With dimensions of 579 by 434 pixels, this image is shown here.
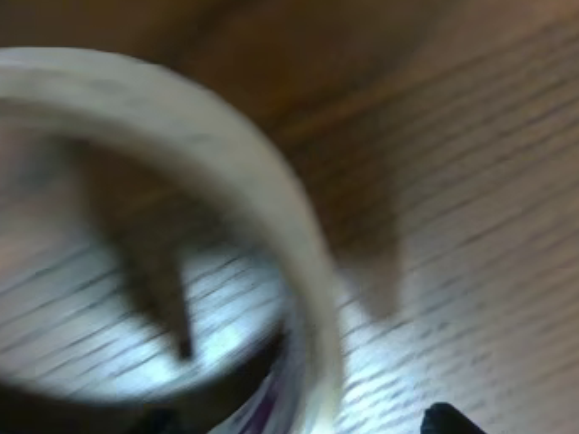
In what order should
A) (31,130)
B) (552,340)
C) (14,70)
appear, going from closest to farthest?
(14,70) < (31,130) < (552,340)

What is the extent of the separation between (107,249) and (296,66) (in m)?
0.045

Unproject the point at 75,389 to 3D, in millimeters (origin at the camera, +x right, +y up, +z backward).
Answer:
(-42, -34, -107)

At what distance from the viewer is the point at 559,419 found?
0.393 feet

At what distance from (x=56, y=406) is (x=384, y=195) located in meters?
0.076

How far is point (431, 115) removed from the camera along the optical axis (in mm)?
94

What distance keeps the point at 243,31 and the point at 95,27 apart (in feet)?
0.074

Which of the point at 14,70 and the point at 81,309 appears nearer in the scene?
the point at 14,70

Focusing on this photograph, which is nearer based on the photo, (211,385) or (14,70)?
(14,70)

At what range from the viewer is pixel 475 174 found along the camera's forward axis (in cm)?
9.8

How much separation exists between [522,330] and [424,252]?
0.029 m

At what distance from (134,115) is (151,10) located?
23 mm

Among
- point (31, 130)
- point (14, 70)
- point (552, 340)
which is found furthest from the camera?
point (552, 340)

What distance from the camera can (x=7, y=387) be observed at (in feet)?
0.346

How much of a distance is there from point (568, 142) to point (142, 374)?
0.091 meters

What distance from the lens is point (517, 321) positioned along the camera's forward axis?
0.360 feet

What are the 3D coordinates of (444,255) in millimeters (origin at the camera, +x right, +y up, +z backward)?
(30, -7, -103)

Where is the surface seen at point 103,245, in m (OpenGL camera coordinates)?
(-0.033, -0.005, -0.097)

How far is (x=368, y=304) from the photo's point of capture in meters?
0.105

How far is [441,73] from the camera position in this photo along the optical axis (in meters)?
0.091

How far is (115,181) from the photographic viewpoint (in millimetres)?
93

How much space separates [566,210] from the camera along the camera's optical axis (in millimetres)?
102

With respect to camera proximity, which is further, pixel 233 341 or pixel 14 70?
pixel 233 341
